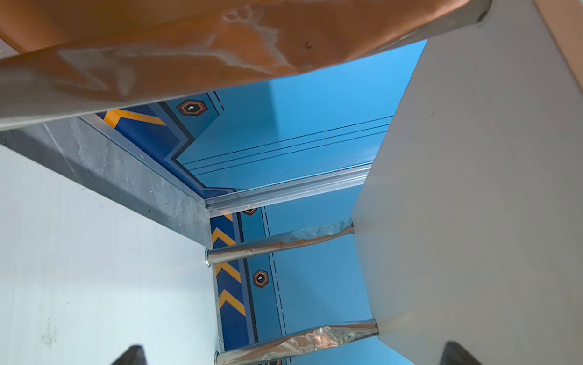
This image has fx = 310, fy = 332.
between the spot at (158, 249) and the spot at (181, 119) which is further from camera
the spot at (181, 119)

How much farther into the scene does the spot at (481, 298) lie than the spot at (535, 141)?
about 57 mm

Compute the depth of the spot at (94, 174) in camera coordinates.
about 396 mm

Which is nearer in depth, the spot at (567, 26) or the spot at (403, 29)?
the spot at (567, 26)

